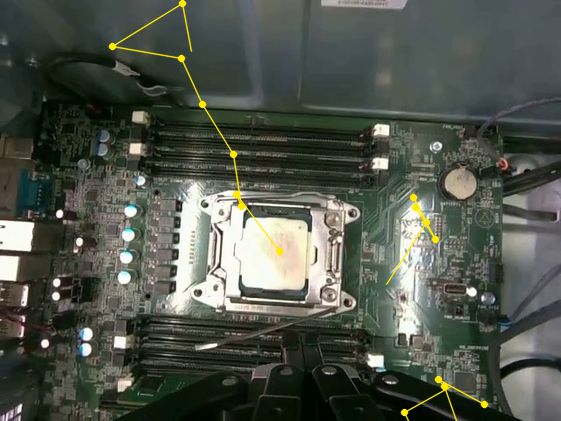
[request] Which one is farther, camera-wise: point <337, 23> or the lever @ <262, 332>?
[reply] lever @ <262, 332>
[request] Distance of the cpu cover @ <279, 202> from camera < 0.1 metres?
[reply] No.
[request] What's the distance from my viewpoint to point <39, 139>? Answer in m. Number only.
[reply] 0.221
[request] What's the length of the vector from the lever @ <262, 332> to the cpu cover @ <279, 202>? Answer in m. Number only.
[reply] 0.081
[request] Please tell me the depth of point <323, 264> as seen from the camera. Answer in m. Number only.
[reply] 0.212
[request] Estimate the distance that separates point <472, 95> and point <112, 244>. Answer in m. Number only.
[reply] 0.230
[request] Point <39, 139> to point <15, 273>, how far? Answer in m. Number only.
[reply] 0.086
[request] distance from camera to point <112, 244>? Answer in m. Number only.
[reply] 0.221
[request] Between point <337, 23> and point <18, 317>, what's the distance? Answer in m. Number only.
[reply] 0.233
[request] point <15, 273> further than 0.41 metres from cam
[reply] No.
